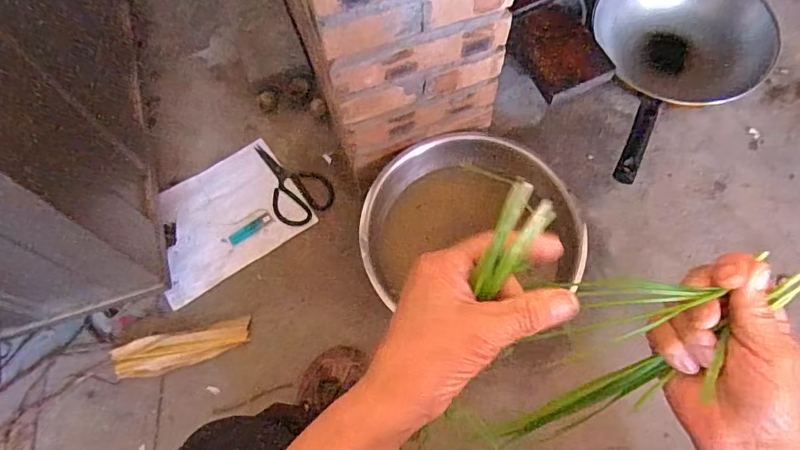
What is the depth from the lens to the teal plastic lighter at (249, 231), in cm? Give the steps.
Edge pixels: (229, 243), (270, 216)
Physical size across the line of sight: about 8.2 cm
Apparent size = sqrt((270 - 229)^2 + (243 - 216)^2) = 49 px
Focal length: about 510 px
Depth = focal length * physical size / apparent size = 510 * 8.2 / 49 = 85.3 cm
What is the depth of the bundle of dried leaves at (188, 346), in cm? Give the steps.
Edge pixels: (113, 364), (249, 336)
Physical size across the line of sight: about 20.9 cm
Apparent size = sqrt((249 - 113)^2 + (364 - 336)^2) = 139 px
Depth = focal length * physical size / apparent size = 510 * 20.9 / 139 = 76.7 cm
